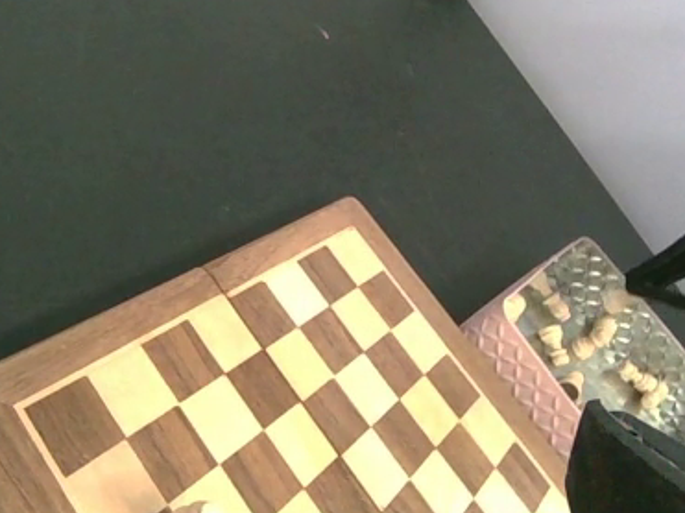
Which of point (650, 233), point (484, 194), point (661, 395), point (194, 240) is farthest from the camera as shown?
point (650, 233)

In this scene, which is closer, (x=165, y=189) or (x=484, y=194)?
(x=165, y=189)

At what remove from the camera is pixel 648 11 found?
31.54 inches

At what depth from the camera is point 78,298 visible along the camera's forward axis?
0.337 metres

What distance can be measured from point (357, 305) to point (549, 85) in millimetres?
574

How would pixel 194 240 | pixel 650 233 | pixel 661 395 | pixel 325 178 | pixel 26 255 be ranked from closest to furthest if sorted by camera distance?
pixel 26 255, pixel 194 240, pixel 325 178, pixel 661 395, pixel 650 233

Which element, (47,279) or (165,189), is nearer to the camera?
(47,279)

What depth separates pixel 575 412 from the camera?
1.466ft

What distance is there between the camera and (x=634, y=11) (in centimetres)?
81.1

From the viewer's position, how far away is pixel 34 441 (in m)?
0.265

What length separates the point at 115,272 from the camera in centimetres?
35.8

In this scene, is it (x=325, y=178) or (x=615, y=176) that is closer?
(x=325, y=178)

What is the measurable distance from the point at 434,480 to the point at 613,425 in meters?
0.306

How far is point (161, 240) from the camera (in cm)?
38.7

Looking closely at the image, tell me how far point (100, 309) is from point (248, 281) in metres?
0.076

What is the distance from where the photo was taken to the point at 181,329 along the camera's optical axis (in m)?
0.333

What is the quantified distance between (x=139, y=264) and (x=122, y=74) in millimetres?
143

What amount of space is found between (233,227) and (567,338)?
28.3 cm

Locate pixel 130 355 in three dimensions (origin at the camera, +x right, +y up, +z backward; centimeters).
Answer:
(-9.2, -4.3, -30.9)

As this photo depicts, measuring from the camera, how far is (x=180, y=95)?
18.22 inches

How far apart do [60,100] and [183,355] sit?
0.176 meters

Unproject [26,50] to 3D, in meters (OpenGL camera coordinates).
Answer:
(-0.186, 0.121, -0.401)

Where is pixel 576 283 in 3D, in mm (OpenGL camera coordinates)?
(178, -19, -583)
